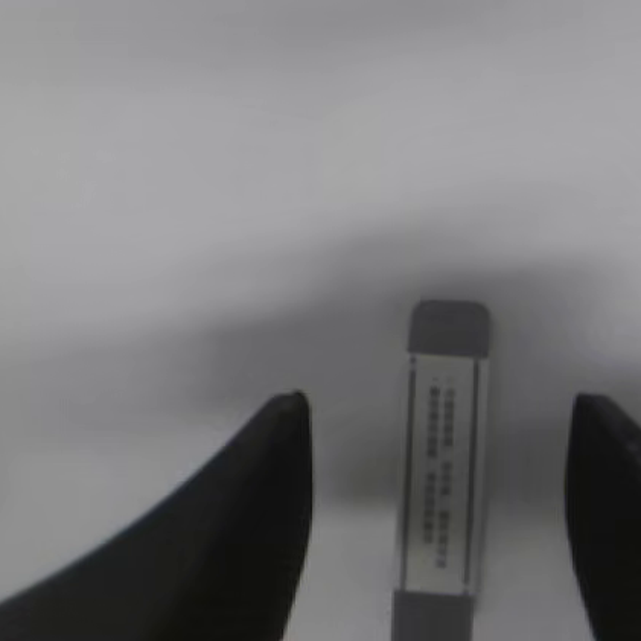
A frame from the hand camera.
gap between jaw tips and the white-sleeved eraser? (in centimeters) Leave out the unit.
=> 2
